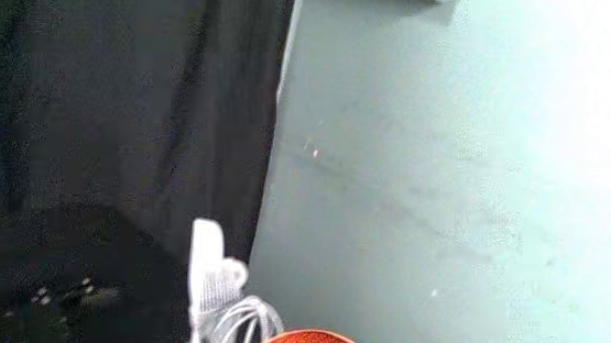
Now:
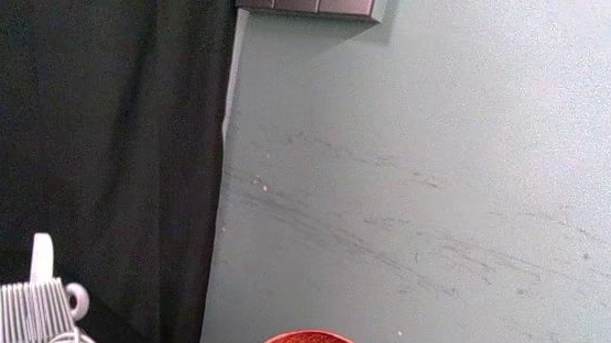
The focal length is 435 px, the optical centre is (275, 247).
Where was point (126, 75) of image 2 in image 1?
[190, 41]
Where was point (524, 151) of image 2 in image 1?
[568, 136]
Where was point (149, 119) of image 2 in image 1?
[208, 83]
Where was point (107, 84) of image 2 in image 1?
[173, 49]
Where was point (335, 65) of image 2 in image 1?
[392, 40]
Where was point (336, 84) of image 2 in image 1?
[392, 58]
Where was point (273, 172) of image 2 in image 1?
[324, 138]
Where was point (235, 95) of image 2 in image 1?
[289, 60]
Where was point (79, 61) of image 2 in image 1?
[150, 28]
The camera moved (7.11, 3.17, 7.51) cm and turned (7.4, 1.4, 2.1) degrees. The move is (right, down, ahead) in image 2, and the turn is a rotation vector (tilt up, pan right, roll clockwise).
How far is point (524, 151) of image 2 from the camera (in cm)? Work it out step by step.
Match in image 1: (568, 136)
Lens distortion: small
Corrected for the turn = (568, 136) rotated by (-7.4, -1.4, -2.1) degrees = (543, 186)
Parallax in y = 186 − 151 = 35 px
Pixels from centre = 186 − 247 = -61 px
Depth = (focal length × move down − pixels from centre × move ahead) / parallax = (435 × 3.17 − (-61) × 7.51) / 35 = (1378.95 − (-458.11)) / 35 = 1837.06 / 35 = 52.5 cm
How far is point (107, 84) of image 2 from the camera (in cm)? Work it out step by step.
Match in image 1: (173, 49)
Lens distortion: small
Corrected for the turn = (173, 49) rotated by (-7.4, -1.4, -2.1) degrees = (161, 116)
Parallax in x = 161 − 107 = 54 px
Pixels from centre = 161 − 275 = -114 px
Depth = (focal length × move right − pixels from centre × move ahead) / parallax = (435 × 7.11 − (-114) × 7.51) / 54 = (3092.85 − (-856.14)) / 54 = 3948.99 / 54 = 73.1 cm
